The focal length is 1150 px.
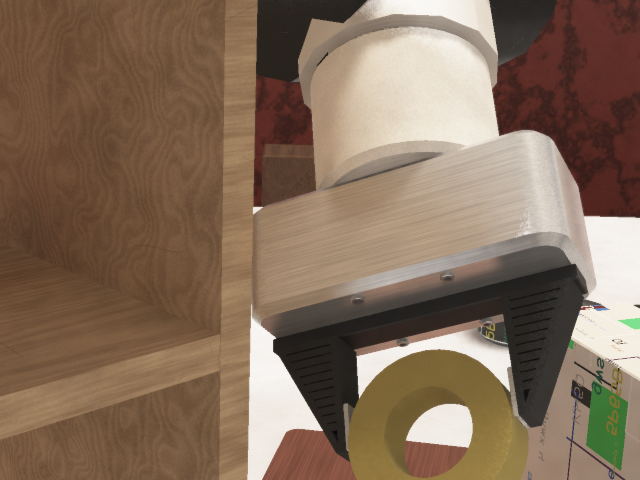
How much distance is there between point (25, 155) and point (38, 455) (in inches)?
4.59

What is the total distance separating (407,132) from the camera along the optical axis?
0.42 metres

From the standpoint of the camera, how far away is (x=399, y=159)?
421mm

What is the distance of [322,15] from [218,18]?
13.8 cm

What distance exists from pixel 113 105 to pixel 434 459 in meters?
0.42

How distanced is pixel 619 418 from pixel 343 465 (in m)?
0.24

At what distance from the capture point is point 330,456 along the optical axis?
0.72 metres

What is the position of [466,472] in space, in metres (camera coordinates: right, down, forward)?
(0.048, 0.076, 0.379)

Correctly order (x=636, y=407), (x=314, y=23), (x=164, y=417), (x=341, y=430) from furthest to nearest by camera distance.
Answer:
(x=636, y=407) → (x=314, y=23) → (x=341, y=430) → (x=164, y=417)

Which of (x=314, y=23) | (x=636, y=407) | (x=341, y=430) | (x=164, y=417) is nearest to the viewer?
(x=164, y=417)

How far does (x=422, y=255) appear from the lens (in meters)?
0.40

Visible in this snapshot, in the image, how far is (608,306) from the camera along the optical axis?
580mm

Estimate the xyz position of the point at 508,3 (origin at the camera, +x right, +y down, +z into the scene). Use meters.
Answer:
(0.081, -0.101, 0.493)

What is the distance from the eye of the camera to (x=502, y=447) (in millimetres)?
377

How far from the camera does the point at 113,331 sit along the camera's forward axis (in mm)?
347

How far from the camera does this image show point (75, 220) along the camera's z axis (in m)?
0.40

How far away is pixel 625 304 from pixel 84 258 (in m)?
0.30

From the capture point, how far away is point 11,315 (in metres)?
0.36

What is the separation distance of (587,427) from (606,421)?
0.02 metres

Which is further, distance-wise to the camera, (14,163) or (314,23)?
(314,23)

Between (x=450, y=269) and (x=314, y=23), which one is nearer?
(x=450, y=269)

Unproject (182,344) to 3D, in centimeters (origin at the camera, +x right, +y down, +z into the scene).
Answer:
(-4.0, 3.1, 33.9)
